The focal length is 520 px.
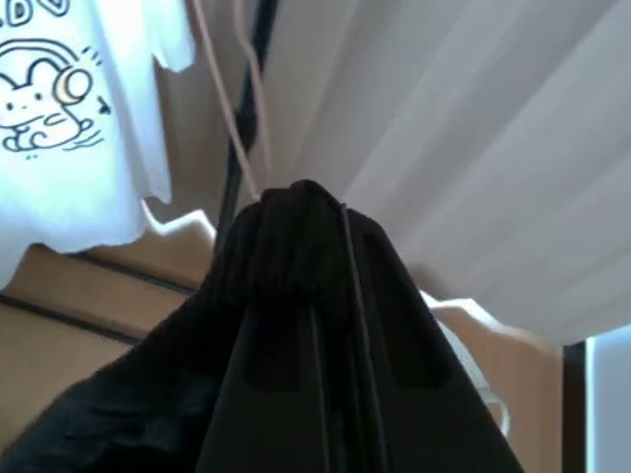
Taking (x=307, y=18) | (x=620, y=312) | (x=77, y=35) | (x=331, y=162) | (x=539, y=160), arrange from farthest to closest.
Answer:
(x=620, y=312) > (x=331, y=162) > (x=539, y=160) > (x=307, y=18) > (x=77, y=35)

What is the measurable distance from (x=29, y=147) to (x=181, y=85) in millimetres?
313

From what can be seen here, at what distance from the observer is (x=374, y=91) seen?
84.0cm

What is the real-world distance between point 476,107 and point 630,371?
0.880 meters

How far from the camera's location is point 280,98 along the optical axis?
87.0cm

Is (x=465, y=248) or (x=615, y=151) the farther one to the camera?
(x=465, y=248)

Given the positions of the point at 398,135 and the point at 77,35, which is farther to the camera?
the point at 398,135

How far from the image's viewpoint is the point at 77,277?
1260 mm

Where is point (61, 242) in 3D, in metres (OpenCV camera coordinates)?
(-0.467, 0.010, 0.931)

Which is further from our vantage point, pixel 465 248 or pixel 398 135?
pixel 465 248

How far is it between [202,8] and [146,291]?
2.525 feet

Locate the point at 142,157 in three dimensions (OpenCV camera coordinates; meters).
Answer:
(-0.296, -0.136, 0.881)

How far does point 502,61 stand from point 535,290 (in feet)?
2.421

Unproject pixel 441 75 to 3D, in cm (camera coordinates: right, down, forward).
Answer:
(18.4, -23.5, 77.7)

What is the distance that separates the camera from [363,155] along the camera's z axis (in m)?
0.987

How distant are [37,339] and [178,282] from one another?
0.355 m

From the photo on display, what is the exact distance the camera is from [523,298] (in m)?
1.353

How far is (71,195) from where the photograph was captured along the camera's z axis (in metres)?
0.815

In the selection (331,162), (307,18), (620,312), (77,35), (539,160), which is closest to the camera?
(77,35)

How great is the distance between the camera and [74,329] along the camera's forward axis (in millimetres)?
1207

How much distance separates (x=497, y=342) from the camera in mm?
1507

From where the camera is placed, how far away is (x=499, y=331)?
60.09 inches

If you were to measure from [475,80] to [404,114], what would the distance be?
0.416ft
